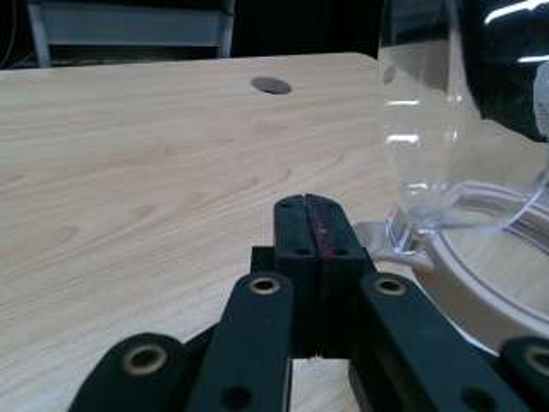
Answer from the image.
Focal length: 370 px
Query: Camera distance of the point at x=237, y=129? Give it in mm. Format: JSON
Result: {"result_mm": 346}
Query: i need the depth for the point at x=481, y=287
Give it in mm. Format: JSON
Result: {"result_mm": 117}
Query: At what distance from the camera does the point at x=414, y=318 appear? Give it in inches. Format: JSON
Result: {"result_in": 2.5}
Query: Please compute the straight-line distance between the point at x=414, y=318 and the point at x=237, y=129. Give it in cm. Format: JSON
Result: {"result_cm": 30.2}
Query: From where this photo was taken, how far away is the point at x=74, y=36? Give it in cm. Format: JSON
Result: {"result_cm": 135.5}
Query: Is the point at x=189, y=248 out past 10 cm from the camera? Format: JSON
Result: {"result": true}
